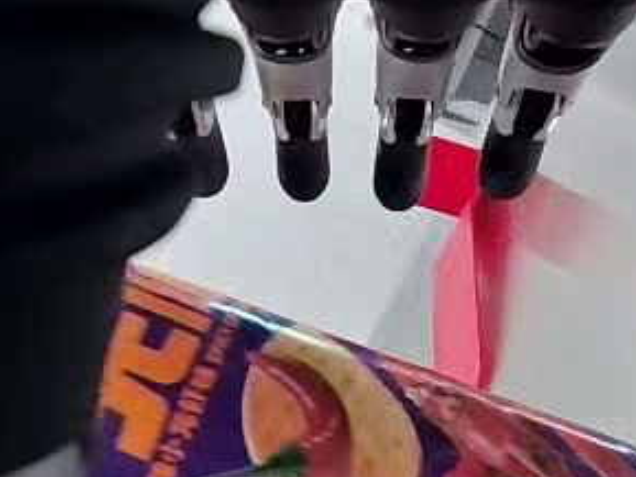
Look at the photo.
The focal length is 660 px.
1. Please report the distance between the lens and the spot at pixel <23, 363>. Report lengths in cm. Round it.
6 centimeters
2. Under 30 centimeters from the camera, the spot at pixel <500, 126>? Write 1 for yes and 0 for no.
1
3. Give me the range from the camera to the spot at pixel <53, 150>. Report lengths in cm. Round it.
5 centimeters
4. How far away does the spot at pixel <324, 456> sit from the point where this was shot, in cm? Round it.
12 centimeters
